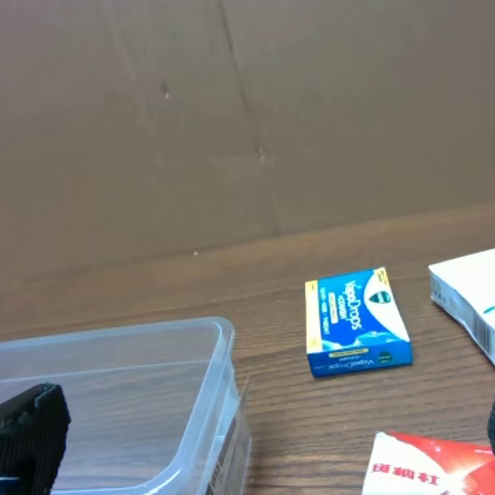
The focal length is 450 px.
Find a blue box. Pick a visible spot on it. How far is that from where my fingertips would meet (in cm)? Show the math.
Where the fingertips would meet: at (271, 409), depth ≈ 9.5 cm
Blue box: at (356, 332), depth ≈ 36.5 cm
Forward = object depth - fingertip depth = 36.5 - 9.5 = 27.0 cm
Right of the fingertips ≈ 6.9 cm
Down from the fingertips ≈ 3.6 cm
Distance = √(forward² + right² + down²) = √(27.0² + 6.9² + 3.6²) = 28.1 cm
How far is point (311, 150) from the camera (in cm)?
58.4
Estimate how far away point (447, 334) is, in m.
0.379
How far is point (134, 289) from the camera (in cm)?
60.3
